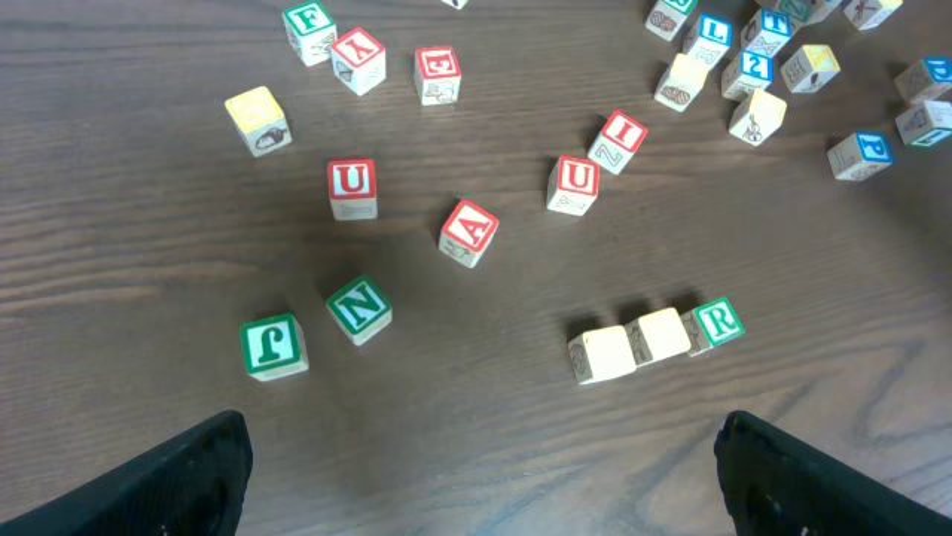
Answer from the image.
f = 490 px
Estimate the straight-line distance from the gripper tips to the yellow-topped block at 256,110.
A: 15.9 cm B: 30.7 cm C: 4.2 cm D: 8.2 cm
B: 30.7 cm
What's the approach distance from the fingertips to the green block at 362,311?
A: 17.7 cm B: 28.4 cm
A: 17.7 cm
Looking at the image, does the green block at 362,311 sit to the right of the end effector?
A: No B: Yes
A: No
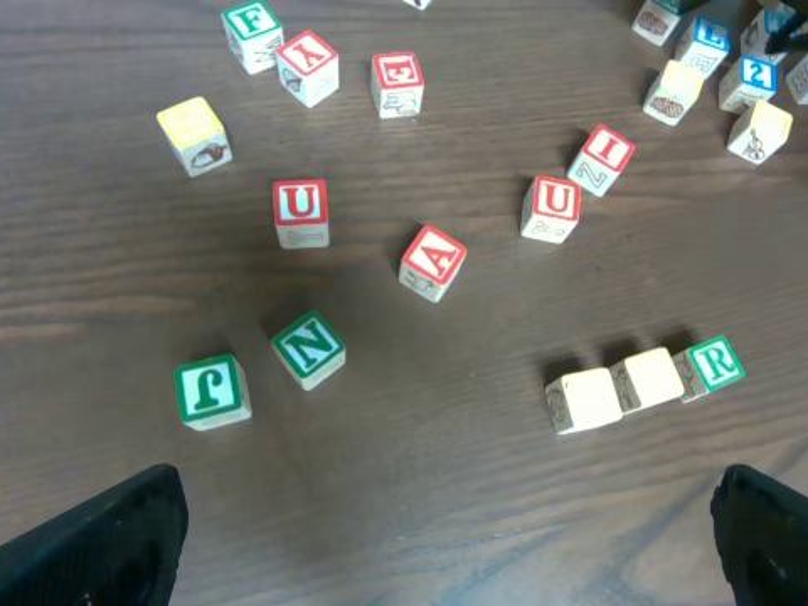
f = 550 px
Estimate the straight-line distance from the gripper tips to the cube at 189,120.
A: 14.3 cm B: 30.9 cm
B: 30.9 cm
What's the approach distance from the fingertips to the green block at 308,344?
A: 12.7 cm B: 9.1 cm C: 17.9 cm D: 6.4 cm
C: 17.9 cm
Looking at the image, does the green block at 308,344 sit to the right of the end effector?
A: No B: Yes
A: No
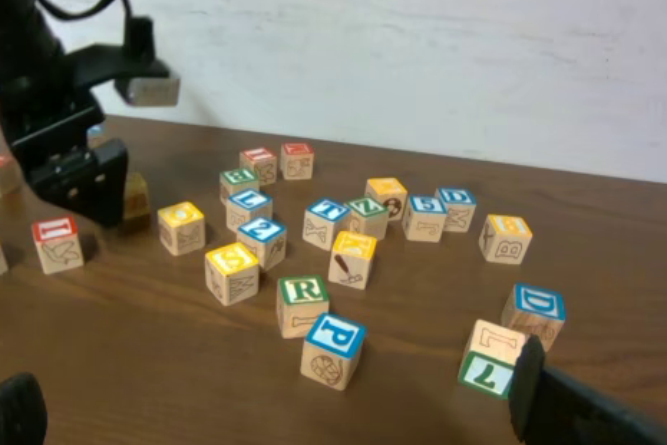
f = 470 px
Estimate the straight-line distance from the gripper tips to the cube at 333,339.
A: 18.8 cm B: 11.8 cm
A: 18.8 cm
